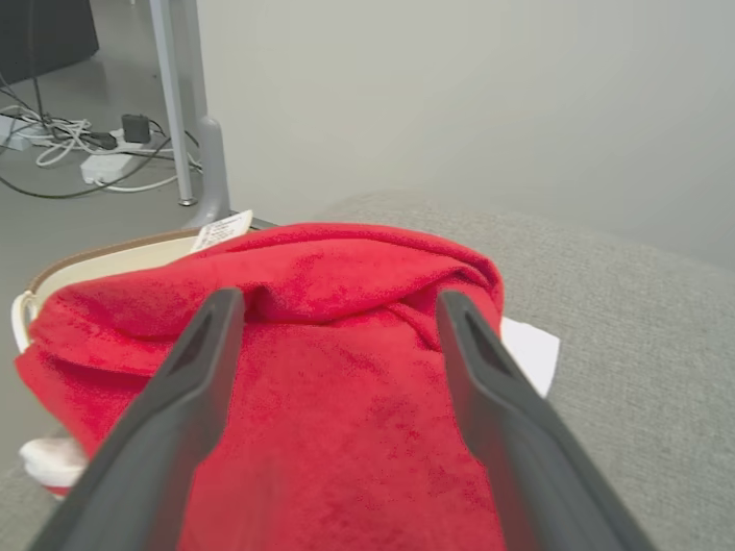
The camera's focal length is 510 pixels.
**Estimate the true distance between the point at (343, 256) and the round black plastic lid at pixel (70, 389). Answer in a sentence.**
I don't see any round black plastic lid in this image.

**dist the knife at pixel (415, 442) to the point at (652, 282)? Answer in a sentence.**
I can't answer that: there isn't a knife in the photo.

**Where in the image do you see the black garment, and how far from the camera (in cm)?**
I can't see the black garment here.

